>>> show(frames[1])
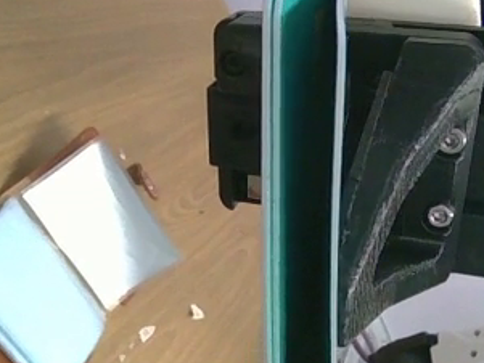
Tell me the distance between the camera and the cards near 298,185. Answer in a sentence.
The cards near 298,185 sit about 8.1cm away.
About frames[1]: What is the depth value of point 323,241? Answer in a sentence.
The depth is 8.9cm.
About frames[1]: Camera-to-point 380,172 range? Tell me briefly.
About 12.3cm.
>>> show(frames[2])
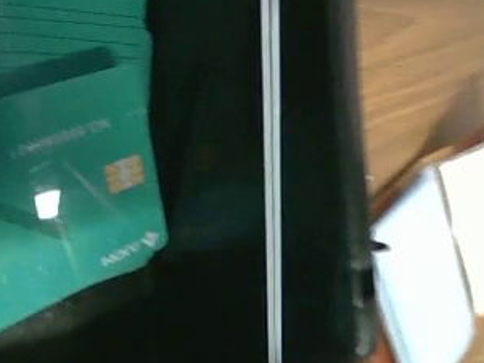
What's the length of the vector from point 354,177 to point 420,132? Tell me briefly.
Approximately 17.8cm.
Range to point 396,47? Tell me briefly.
Around 29.2cm.
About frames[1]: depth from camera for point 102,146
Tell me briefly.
Somewhere near 38.2cm.
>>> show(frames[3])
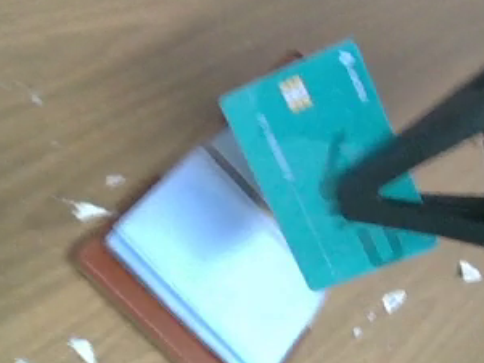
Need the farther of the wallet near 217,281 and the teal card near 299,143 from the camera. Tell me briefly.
Probably the wallet.
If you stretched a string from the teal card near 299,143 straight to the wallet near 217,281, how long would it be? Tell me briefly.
About 8.3cm apart.
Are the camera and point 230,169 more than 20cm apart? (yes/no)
Yes.
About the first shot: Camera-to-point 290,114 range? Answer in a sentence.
Its depth is about 7.5cm.
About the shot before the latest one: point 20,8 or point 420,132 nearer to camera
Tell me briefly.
Point 20,8, by the look of it.
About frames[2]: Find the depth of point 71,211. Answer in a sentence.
It's 16.3cm away.
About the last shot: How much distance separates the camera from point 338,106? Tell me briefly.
22.7cm, roughly.
